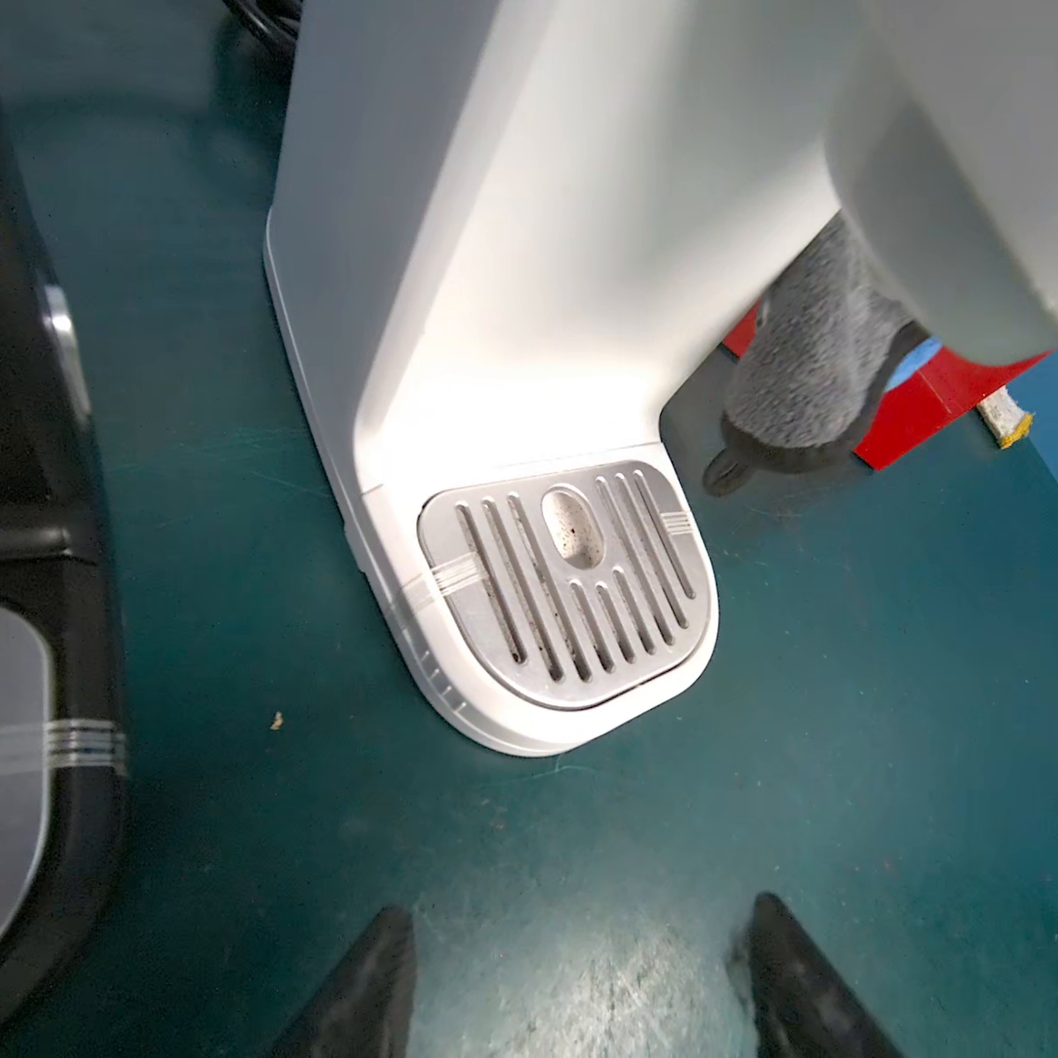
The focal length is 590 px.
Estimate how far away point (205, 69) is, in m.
0.197
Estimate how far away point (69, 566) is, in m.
0.119
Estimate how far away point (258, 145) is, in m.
0.197
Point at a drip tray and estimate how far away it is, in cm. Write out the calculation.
Location: (568, 560)
Endpoints: (549, 474), (592, 705)
Span in the image = sqrt((592 - 549)^2 + (705 - 474)^2) = 235 px
Physical span ≈ 6.7 cm
Distance from the camera = focal length * physical span / span in the image = 590 * 6.7 / 235 = 16.8 cm
